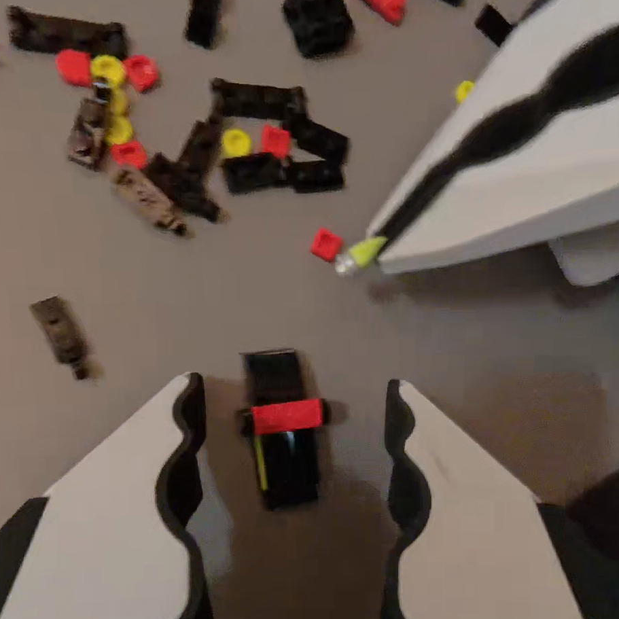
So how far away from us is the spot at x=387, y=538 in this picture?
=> I'd estimate 16.5 cm.
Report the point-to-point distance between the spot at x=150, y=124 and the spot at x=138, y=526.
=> About 12.4 cm apart.
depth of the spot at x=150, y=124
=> The depth is 17.2 cm.
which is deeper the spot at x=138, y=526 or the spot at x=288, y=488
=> The spot at x=288, y=488 is farther.
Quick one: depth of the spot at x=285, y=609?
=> Its depth is about 14.9 cm.
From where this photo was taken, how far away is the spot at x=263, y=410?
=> 15.0 cm.
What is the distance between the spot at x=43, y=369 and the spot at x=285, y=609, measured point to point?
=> Roughly 9.7 cm.
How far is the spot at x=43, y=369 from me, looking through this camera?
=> That's 14.4 cm.
